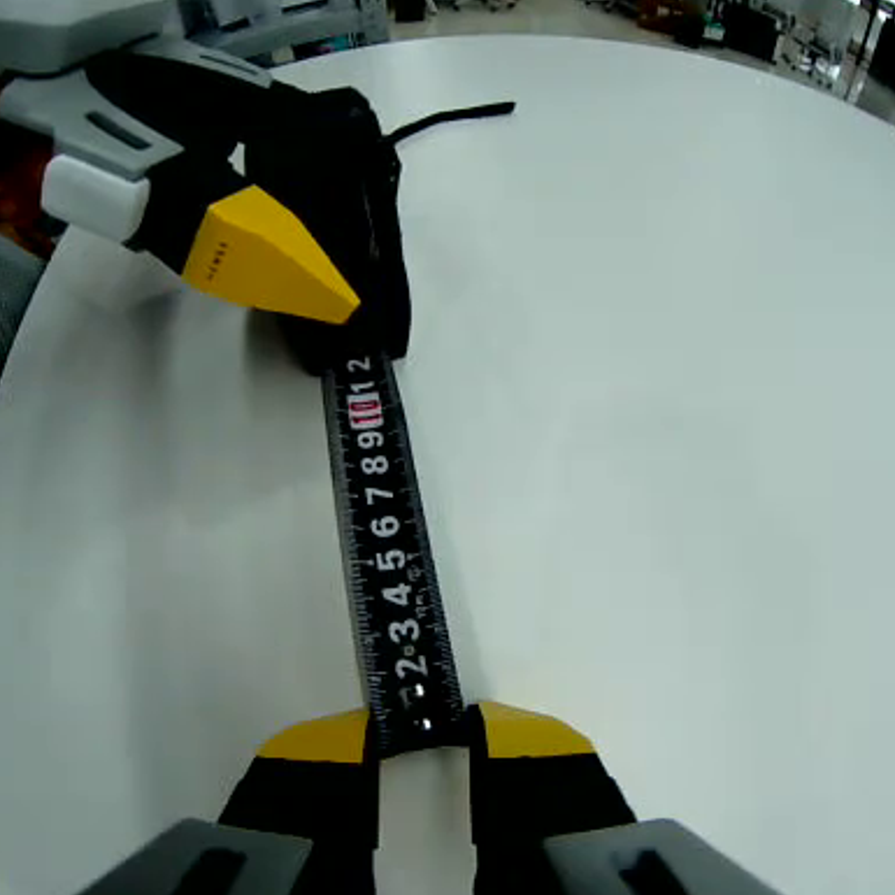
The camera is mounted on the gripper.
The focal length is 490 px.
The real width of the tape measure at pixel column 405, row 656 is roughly 2.3 cm.
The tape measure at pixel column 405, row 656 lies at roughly 11.5 cm from the camera.
